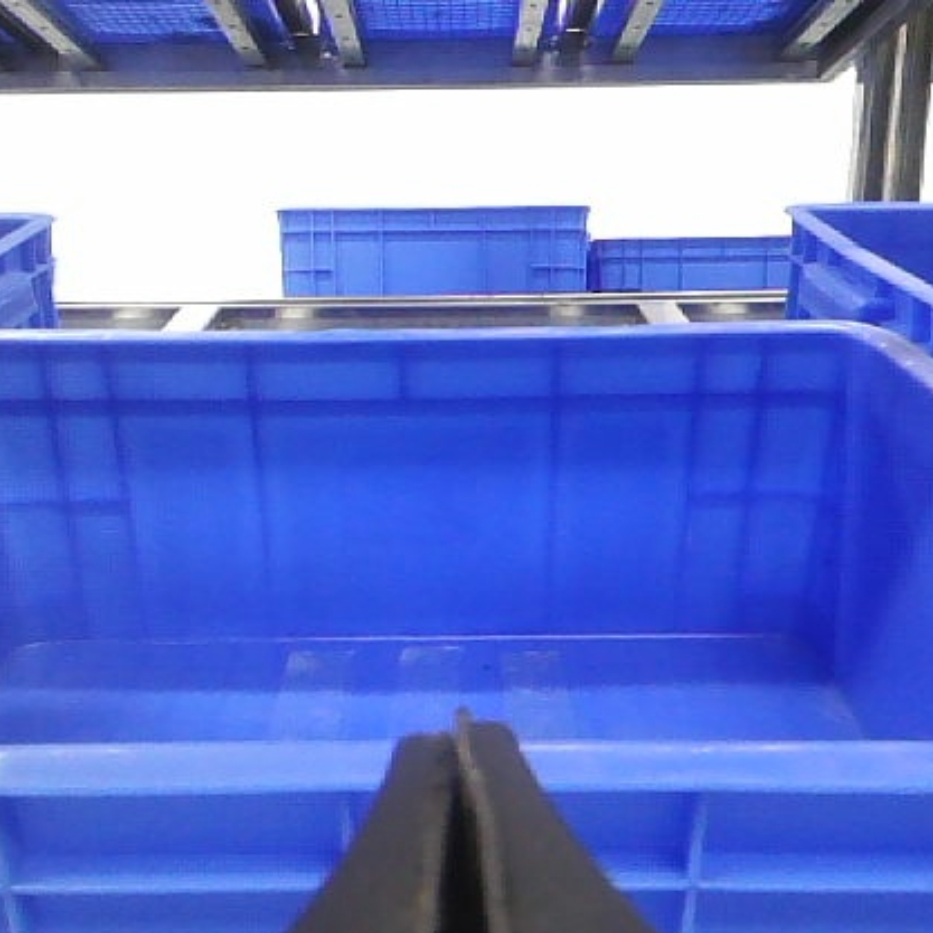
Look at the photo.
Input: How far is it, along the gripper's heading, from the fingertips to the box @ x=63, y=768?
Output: Estimated 0.081 metres.
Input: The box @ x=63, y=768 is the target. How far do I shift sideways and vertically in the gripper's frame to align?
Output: The gripper should go 0.073 metres to the left and 0.048 metres down.
